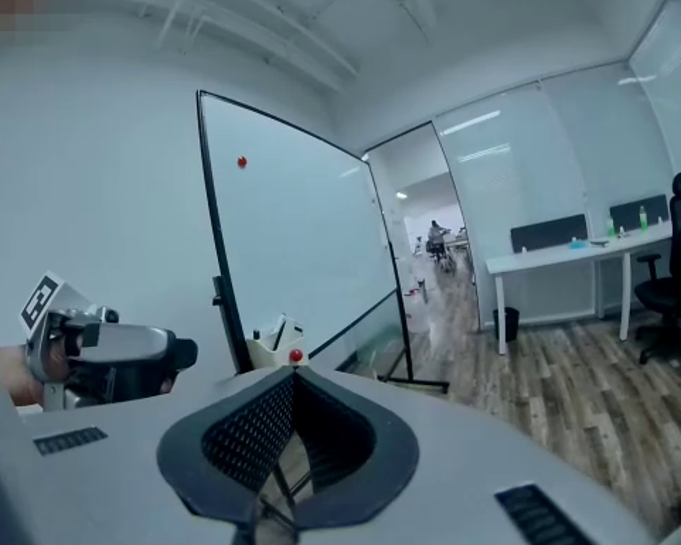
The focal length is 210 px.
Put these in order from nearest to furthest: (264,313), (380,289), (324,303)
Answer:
(264,313), (324,303), (380,289)

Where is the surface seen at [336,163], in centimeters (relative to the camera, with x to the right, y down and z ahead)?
(-0.9, -55.0, 100.5)

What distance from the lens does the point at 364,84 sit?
7.259ft

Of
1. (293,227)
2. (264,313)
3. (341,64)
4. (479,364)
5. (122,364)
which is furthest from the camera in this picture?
(341,64)

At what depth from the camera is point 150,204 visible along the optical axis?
2.815ft

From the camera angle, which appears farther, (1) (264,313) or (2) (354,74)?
(2) (354,74)

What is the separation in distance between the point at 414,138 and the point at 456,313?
7.424 ft

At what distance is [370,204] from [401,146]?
1.622m

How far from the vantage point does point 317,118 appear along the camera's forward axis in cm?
226.1

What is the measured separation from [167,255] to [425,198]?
2.727 meters

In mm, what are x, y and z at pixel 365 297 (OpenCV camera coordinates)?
(126, 125, 1055)

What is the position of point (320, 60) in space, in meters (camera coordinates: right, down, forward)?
(-0.125, -2.505, 1.856)

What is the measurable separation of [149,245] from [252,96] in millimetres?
1629

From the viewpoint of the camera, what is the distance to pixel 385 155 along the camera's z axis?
2.459 meters

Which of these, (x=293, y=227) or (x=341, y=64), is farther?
(x=341, y=64)

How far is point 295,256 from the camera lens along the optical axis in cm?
68.3

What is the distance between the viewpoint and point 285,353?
0.465 metres

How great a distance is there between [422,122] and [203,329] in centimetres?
283.2

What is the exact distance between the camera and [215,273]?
3.825ft

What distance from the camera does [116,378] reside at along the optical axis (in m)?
0.117

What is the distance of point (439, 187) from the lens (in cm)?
243.8

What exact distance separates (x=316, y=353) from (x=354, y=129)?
2.776 metres

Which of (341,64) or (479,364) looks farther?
(341,64)
